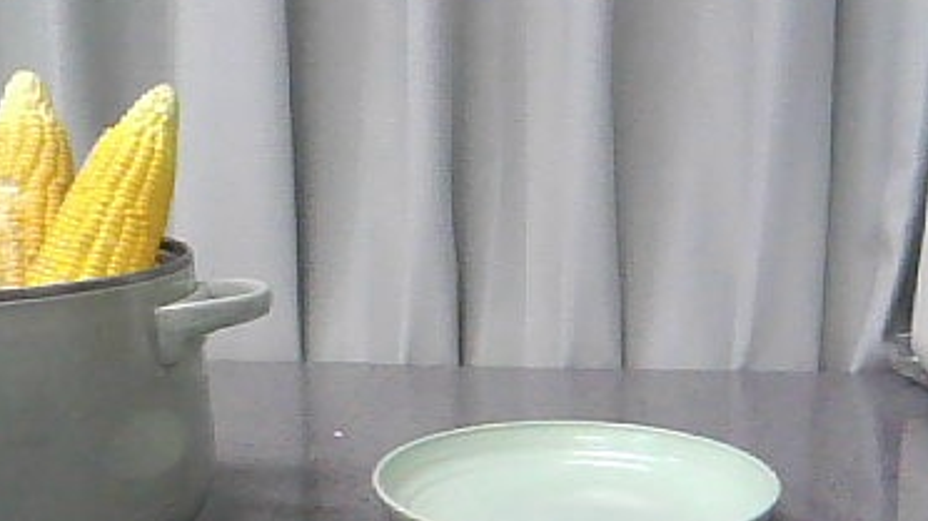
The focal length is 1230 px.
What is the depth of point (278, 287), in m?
0.953
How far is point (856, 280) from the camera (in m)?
0.961
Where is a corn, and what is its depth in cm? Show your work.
Position in the image: (111, 223)
Edges: (79, 175), (165, 221)
Size in pixels = sqrt((165 - 79)^2 + (221 - 175)^2) = 98 px
Physical size: about 4.2 cm
Depth = focal length * physical size / size in pixels = 1230 * 4.2 / 98 = 52.7 cm
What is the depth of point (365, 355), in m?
0.979
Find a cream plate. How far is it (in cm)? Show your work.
Position in the image: (552, 502)
Edges: (382, 502), (774, 502)
Size in pixels = 774 - 382 = 392 px
Physical size: about 18.6 cm
Depth = focal length * physical size / size in pixels = 1230 * 18.6 / 392 = 58.4 cm
